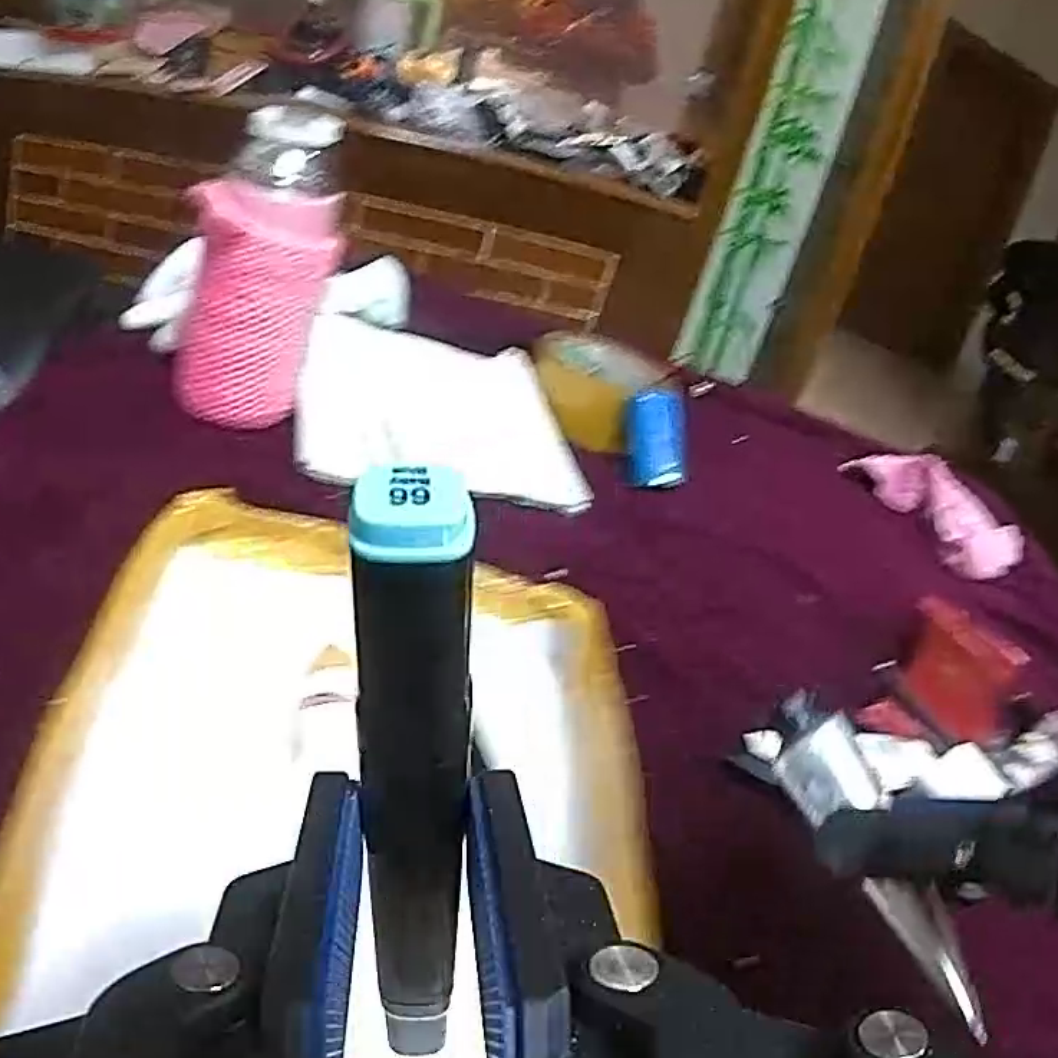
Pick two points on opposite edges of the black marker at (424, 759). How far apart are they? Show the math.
True span ≈ 1.3 cm
Opposite edges: (359, 759), (468, 759)
Apparent span = 468 − 359 = 109 px
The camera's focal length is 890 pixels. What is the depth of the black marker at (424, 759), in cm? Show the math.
Distance from the camera = focal length × true span / apparent span = 890 × 1.3 / 109 = 10.6 cm
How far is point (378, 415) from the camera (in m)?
0.54
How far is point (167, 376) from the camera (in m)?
0.54
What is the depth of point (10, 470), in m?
0.42
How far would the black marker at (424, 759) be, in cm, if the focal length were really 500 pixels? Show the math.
Distance from the camera = focal length × true span / apparent span = 500 × 1.3 / 109 = 6.0 cm
